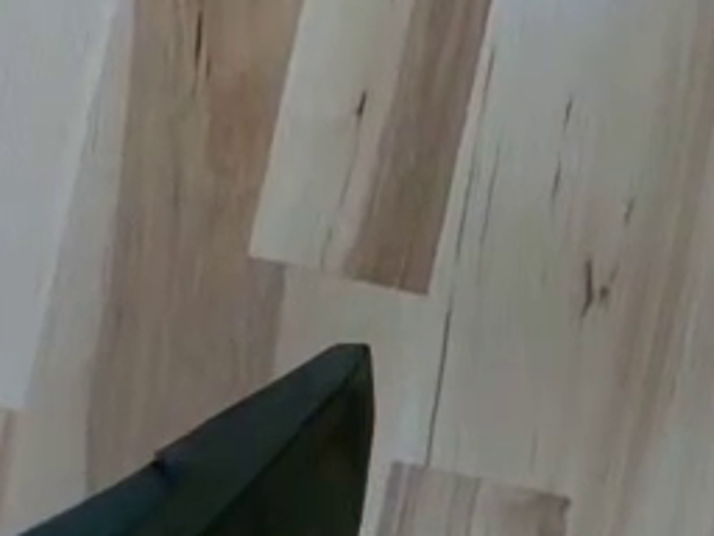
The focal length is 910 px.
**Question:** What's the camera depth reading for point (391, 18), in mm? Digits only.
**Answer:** 218

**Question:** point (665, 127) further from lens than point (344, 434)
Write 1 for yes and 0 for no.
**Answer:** 1

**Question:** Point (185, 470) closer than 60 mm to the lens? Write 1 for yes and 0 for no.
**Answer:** 0

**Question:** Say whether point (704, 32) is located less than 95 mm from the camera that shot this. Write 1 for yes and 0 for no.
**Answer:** 0

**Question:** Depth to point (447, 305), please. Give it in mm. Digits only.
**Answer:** 217

